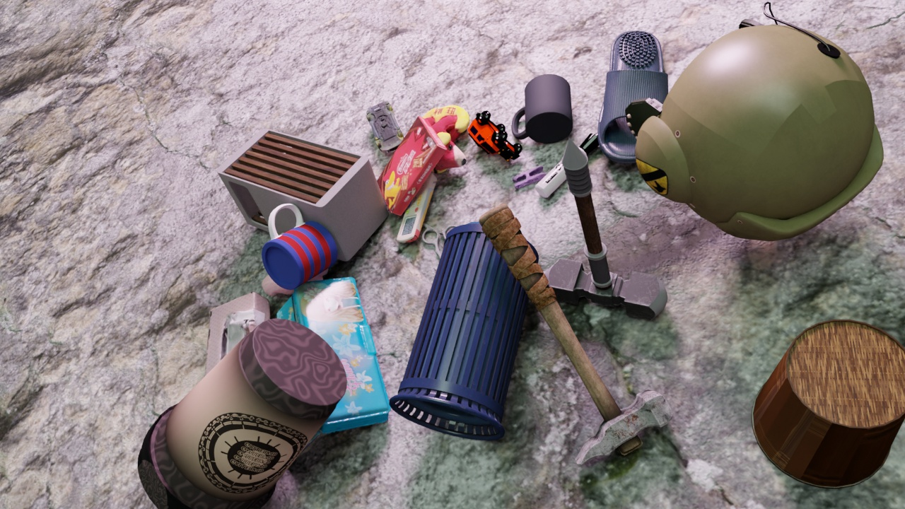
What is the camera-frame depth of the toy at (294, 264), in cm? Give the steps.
Opposite edges: (261, 259), (336, 259)
Actual size parallel to the image plane: about 11.5 cm
Size in pixels = 336 - 261 = 75 px
Focal length: about 650 px
Depth = focal length * actual size / size in pixels = 650 * 11.5 / 75 = 99.7 cm
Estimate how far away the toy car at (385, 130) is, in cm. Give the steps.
Opposite edges: (374, 105), (393, 150)
Actual size parallel to the image plane: about 8.4 cm
Size in pixels = sqrt((393 - 374)^2 + (150 - 105)^2) = 49 px
Depth = focal length * actual size / size in pixels = 650 * 8.4 / 49 = 111.4 cm
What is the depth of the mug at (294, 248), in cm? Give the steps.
Opposite edges: (288, 203), (288, 293)
Actual size parallel to the image plane: about 12.8 cm
Size in pixels = 293 - 203 = 90 px
Depth = focal length * actual size / size in pixels = 650 * 12.8 / 90 = 92.4 cm
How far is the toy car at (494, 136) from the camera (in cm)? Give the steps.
Opposite edges: (473, 119), (516, 158)
Actual size parallel to the image plane: about 9.0 cm
Size in pixels = sqrt((516 - 473)^2 + (158 - 119)^2) = 58 px
Depth = focal length * actual size / size in pixels = 650 * 9.0 / 58 = 100.9 cm
